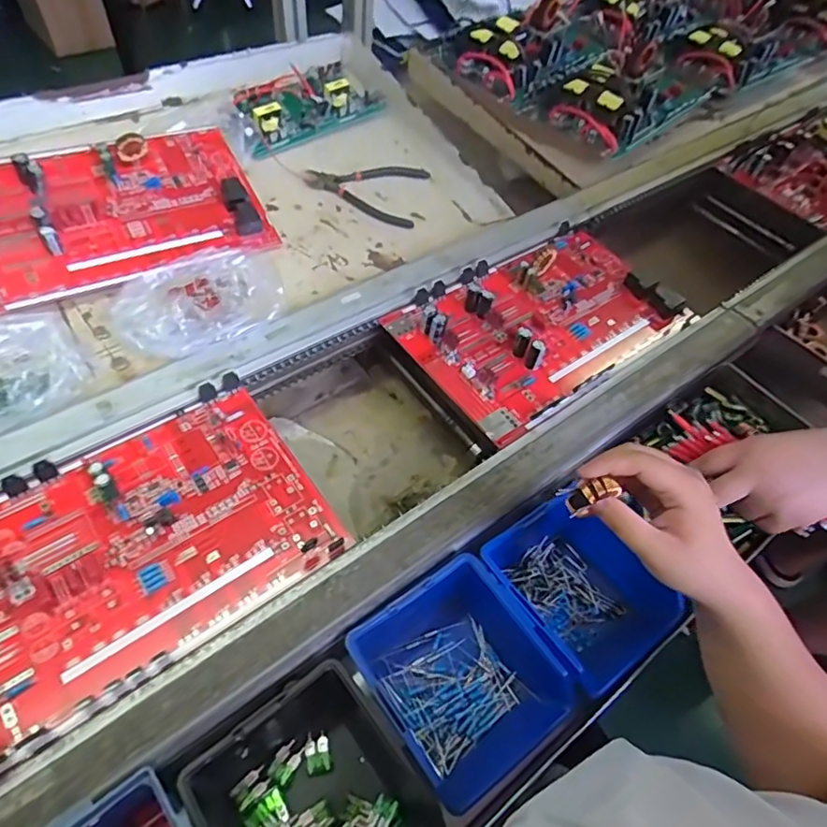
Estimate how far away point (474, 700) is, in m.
0.39
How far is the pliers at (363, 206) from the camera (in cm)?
73.8
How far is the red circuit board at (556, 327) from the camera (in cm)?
62.8
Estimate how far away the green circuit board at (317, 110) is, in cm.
77.7
